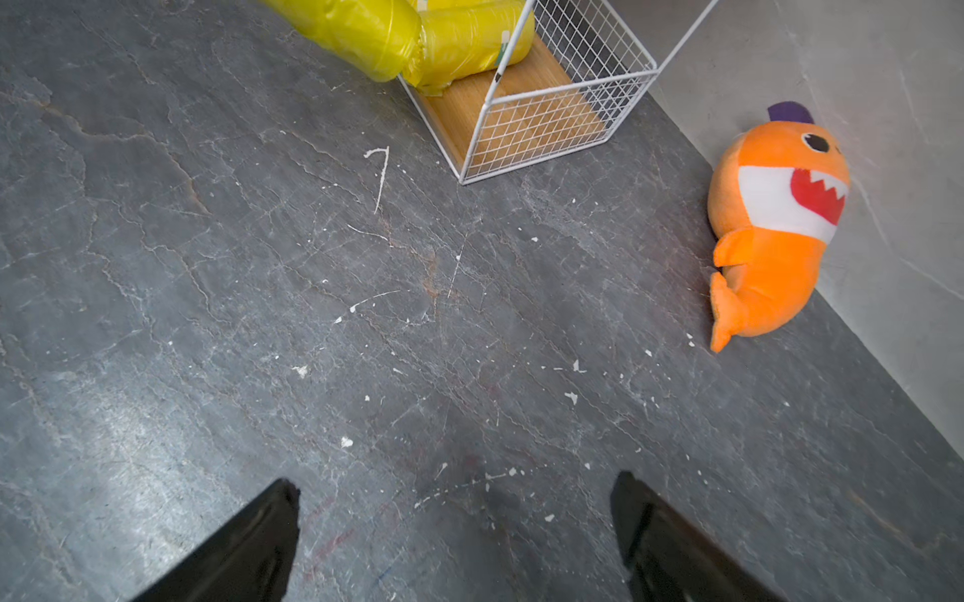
Prompt: Tell me the distance from the camera to the orange plush shark. (in cm) Round it. Don't use digits.
Response: Thirty centimetres.

Prompt: What's the straight distance from the orange plush shark at pixel (781, 178) over to the yellow roll at pixel (467, 34)? (in cm) Round it. Don't use digits.
Response: Thirty centimetres.

Prompt: What would a ruler say the orange plush shark is, lengthwise? (in cm) Round it. Don't use digits.
Response: Twenty-three centimetres.

